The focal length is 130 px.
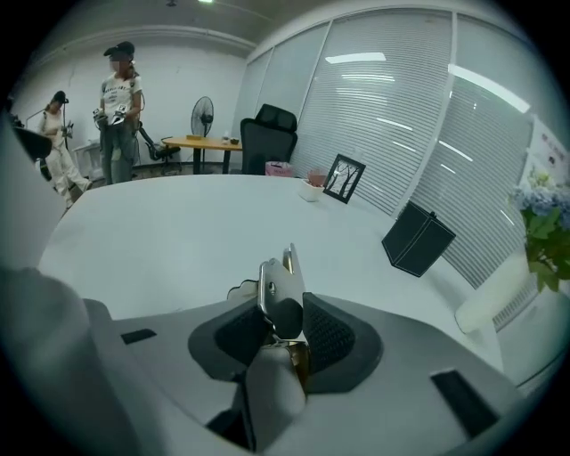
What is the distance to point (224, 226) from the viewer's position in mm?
190

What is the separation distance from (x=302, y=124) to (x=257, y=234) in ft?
4.308

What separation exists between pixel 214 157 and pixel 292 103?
7.500 feet

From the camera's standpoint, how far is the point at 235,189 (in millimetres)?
309

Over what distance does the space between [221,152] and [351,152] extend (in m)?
2.916

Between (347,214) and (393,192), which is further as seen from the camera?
(393,192)

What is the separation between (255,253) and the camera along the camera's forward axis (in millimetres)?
165

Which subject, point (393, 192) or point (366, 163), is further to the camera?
point (366, 163)

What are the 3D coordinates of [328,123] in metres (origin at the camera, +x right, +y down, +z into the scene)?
(0.333, -0.816, 0.869)

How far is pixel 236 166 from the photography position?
7.971ft

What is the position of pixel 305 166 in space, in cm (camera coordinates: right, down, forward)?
(17.5, -55.5, 113.5)

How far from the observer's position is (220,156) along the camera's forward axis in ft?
8.835

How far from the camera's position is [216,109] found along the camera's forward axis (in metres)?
2.076

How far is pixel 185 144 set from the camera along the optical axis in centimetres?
89.3

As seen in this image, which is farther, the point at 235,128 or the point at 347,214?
the point at 235,128

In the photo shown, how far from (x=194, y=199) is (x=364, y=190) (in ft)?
2.946

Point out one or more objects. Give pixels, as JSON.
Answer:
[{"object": "metal clip", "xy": [281, 283]}]

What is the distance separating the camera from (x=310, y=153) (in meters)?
1.064
